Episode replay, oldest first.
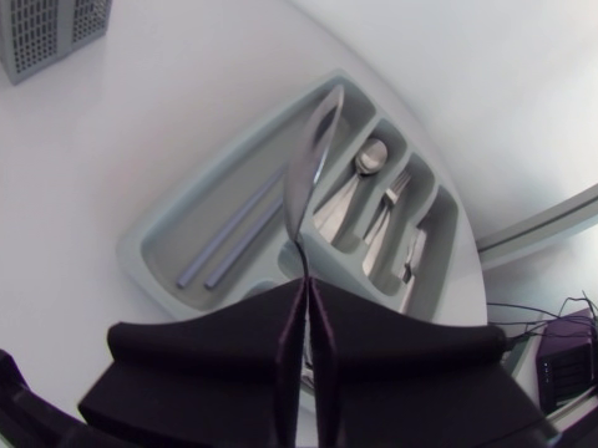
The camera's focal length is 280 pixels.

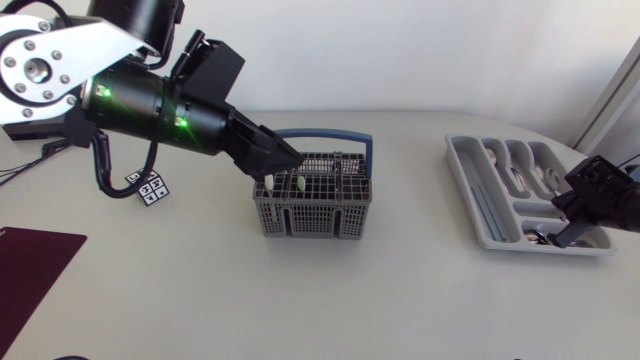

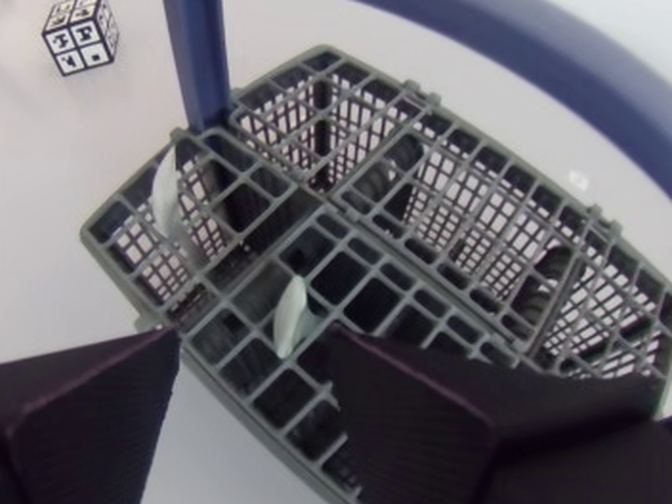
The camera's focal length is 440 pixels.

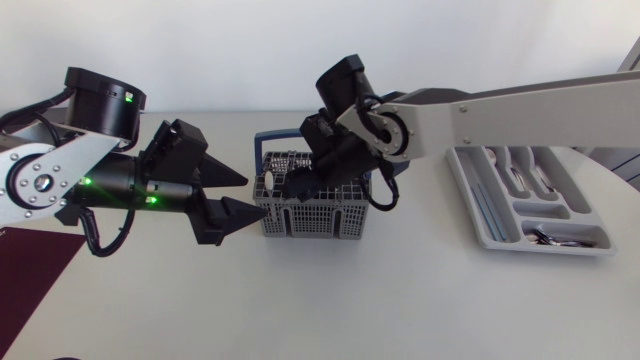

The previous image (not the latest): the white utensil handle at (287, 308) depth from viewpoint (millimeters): 133
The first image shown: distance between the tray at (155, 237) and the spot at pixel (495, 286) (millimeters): 1116
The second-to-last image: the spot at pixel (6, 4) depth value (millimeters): 448
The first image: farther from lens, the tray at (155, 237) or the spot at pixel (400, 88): spot at pixel (400, 88)
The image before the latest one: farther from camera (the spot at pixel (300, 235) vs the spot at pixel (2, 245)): spot at pixel (2, 245)
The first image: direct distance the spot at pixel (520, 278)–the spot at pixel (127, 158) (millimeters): 1144
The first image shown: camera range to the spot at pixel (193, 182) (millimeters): 202
